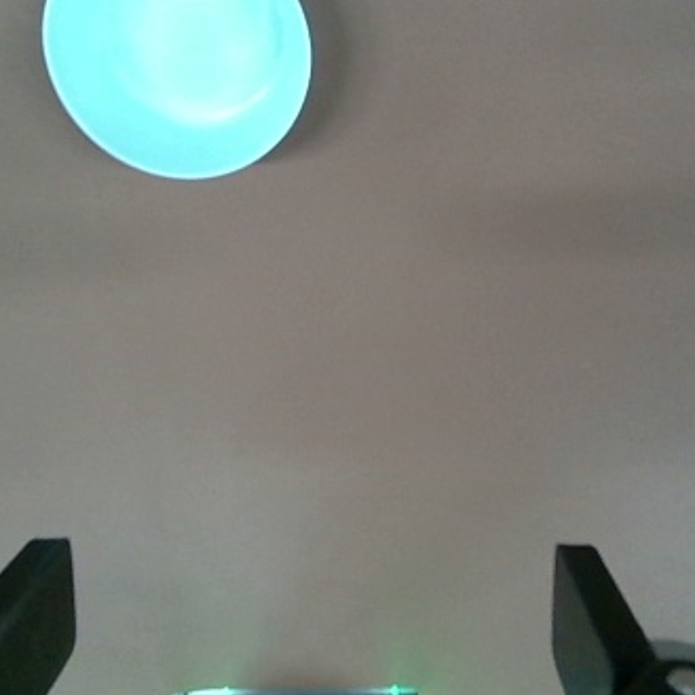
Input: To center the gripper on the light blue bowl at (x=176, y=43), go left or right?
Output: Left.
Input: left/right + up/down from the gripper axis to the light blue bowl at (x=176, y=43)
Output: Left by 8.6 cm; up by 14.1 cm.
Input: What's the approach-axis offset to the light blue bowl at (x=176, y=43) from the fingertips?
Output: 26.3 cm.
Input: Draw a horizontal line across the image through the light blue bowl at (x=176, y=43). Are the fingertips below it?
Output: Yes.
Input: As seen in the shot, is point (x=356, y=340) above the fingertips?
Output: Yes.
